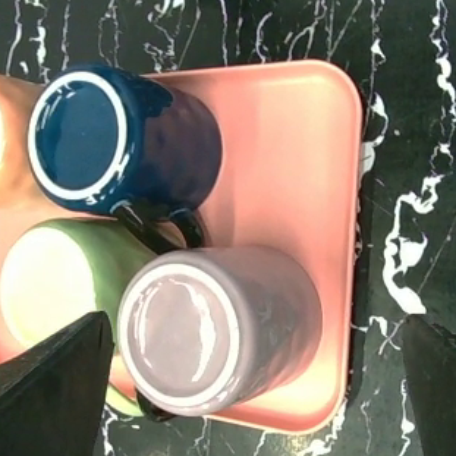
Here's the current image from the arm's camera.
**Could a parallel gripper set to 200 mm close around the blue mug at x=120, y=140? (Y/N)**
Y

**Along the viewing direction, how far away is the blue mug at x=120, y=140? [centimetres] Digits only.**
29.9

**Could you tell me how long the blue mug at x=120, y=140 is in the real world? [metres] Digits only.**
0.112

